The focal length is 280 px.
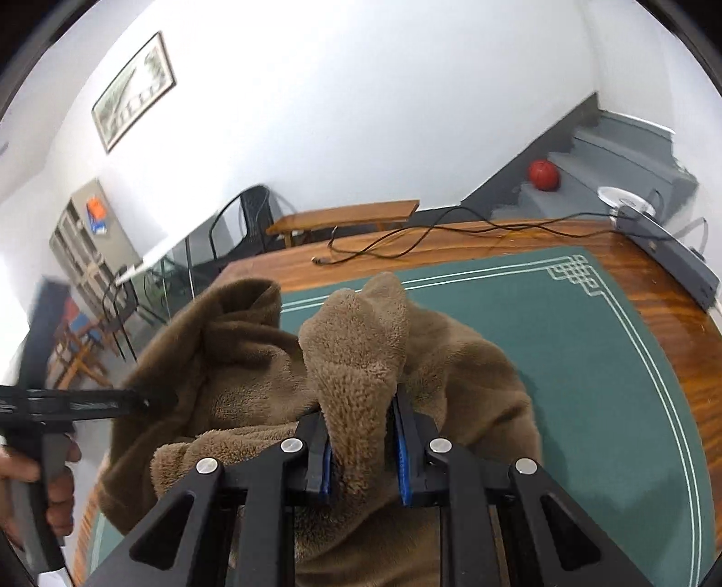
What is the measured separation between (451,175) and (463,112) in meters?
0.435

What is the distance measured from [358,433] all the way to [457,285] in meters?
0.299

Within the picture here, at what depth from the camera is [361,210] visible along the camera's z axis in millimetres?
1570

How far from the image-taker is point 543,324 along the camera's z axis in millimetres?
257

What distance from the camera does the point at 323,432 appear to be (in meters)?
0.084

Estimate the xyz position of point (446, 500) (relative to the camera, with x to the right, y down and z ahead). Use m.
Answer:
(0.022, 0.052, 0.054)

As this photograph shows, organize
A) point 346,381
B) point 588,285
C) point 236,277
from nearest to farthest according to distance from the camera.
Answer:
1. point 346,381
2. point 588,285
3. point 236,277

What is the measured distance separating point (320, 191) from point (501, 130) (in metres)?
1.250

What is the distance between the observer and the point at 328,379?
0.093 m

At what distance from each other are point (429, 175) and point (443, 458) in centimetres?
181.0

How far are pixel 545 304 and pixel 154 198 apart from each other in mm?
2851

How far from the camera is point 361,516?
0.076 meters

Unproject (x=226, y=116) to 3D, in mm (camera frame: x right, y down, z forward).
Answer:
(-931, -1254, 1502)

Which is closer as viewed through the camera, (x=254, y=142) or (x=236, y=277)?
(x=236, y=277)

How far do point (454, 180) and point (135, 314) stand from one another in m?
3.323

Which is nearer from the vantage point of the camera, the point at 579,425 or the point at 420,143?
the point at 579,425

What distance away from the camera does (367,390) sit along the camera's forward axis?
0.299 feet

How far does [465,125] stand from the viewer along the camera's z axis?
1392 mm

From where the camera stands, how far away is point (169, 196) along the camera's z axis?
1.941m

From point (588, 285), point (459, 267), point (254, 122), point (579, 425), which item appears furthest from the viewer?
point (254, 122)

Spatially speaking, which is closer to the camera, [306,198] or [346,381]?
[346,381]

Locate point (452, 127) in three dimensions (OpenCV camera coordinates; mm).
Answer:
(542, -1013, 1420)

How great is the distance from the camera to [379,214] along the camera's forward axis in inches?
57.13
